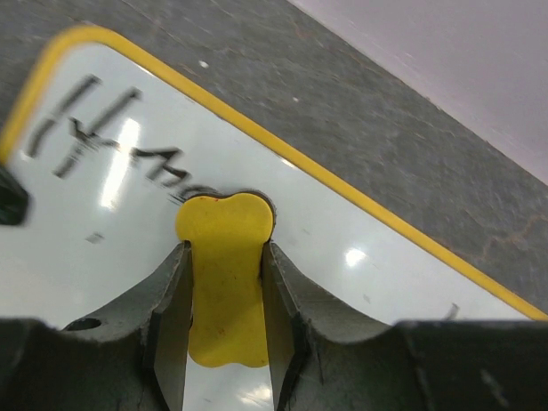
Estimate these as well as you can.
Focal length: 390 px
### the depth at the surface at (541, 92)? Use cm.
Approximately 48.1 centimeters.

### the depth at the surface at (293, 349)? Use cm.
Approximately 7.5 centimeters.

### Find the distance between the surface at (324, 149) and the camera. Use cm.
Approximately 38.6 centimeters.

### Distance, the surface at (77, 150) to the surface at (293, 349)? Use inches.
Approximately 4.5 inches.

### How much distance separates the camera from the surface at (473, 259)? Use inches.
Approximately 17.1 inches.

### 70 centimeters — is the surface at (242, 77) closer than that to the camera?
Yes.

